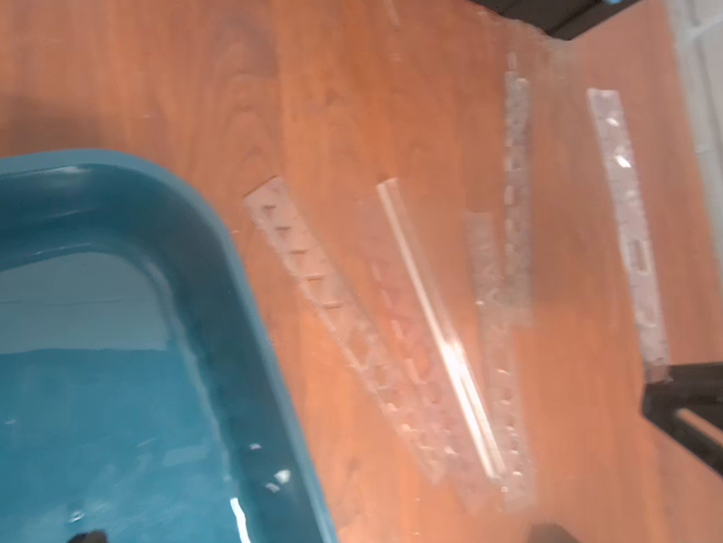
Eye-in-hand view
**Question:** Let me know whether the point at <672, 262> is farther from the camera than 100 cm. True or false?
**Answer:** false

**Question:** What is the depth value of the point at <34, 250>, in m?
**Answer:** 0.192 m

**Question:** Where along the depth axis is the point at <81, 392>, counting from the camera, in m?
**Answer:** 0.196 m

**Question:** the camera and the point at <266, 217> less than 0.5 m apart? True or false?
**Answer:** true

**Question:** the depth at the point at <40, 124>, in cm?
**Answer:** 20.8 cm

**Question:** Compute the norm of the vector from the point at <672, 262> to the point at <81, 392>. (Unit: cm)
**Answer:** 57.6 cm

